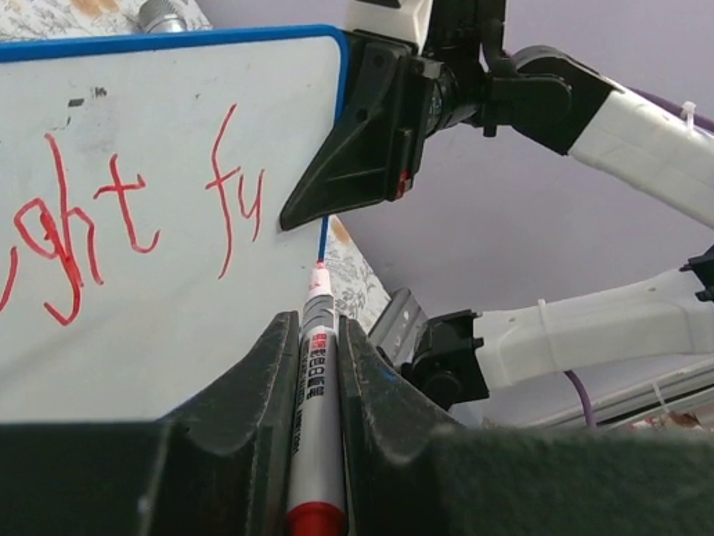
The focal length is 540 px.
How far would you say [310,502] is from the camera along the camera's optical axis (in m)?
0.08

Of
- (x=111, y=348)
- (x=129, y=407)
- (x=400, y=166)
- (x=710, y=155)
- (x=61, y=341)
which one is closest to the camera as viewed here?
(x=61, y=341)

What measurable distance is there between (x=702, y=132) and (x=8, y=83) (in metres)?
0.43

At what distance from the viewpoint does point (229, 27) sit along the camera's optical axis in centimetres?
79.3

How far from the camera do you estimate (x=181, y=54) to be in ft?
0.73

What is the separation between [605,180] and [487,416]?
1.290 ft

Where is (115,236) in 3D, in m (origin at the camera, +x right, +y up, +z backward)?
(-0.105, 0.014, -0.229)

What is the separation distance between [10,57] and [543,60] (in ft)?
1.07

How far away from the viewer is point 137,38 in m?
0.20

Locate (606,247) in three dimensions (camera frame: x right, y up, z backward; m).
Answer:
(0.334, 0.028, -0.746)

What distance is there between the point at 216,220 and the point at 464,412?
61.9cm

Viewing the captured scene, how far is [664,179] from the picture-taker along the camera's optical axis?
16.08 inches

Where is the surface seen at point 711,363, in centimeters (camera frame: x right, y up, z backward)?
(47.3, -12.7, -74.8)

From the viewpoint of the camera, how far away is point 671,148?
0.40 m

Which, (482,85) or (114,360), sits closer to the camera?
(114,360)

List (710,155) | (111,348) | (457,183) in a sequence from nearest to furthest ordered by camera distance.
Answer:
(111,348), (710,155), (457,183)

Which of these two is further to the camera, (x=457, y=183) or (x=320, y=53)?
(x=457, y=183)

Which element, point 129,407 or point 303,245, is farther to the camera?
point 303,245

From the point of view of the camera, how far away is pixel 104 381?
0.25 metres

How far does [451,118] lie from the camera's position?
1.317ft

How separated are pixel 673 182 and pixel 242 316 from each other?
0.33 metres

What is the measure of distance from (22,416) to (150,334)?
66mm

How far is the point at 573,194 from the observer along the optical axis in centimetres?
73.6
